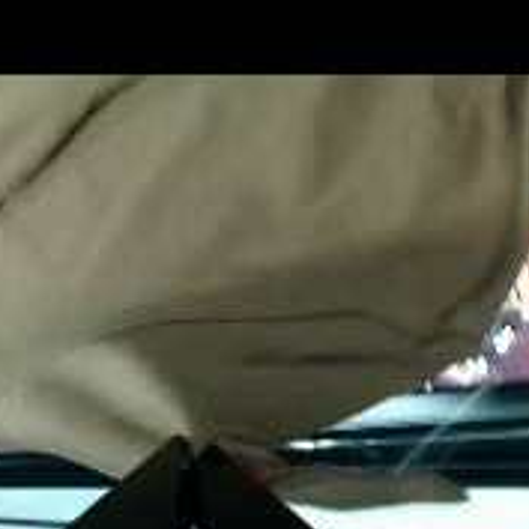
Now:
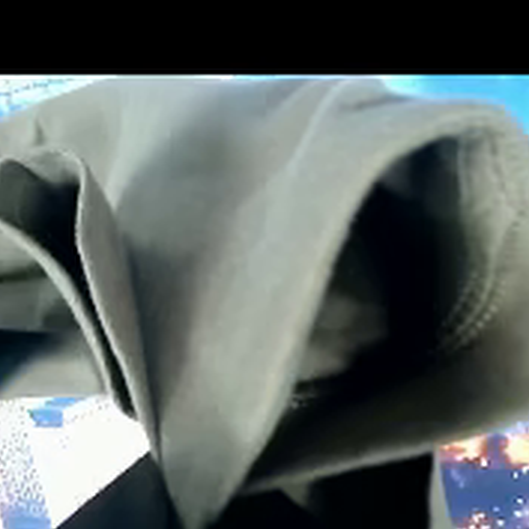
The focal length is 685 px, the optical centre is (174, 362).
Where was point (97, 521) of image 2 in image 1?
on the gripper
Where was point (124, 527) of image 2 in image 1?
on the gripper
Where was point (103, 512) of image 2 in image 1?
on the gripper
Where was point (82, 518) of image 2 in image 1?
on the gripper
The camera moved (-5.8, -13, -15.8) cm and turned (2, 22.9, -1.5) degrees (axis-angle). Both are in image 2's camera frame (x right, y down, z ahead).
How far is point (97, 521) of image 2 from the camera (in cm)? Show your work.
Same point in image 1: it moves with the camera, so can't triangulate
Depth by eye: about 13.7 cm
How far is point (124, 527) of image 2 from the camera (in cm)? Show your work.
Same point in image 1: it moves with the camera, so can't triangulate
Depth by eye: about 13.5 cm
